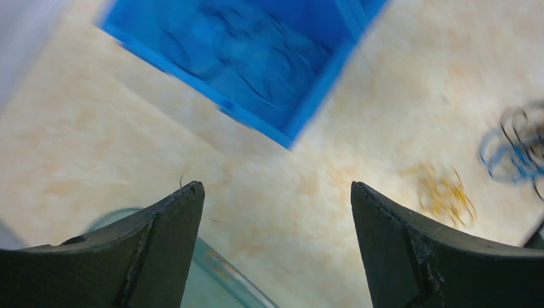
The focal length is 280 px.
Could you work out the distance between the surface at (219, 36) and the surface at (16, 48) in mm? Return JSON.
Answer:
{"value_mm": 336}
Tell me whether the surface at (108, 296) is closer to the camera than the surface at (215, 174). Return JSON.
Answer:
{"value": true}
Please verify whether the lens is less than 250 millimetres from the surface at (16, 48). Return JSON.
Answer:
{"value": false}
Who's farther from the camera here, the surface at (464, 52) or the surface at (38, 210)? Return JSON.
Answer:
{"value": "surface at (38, 210)"}
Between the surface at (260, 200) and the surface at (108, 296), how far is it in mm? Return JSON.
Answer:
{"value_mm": 304}
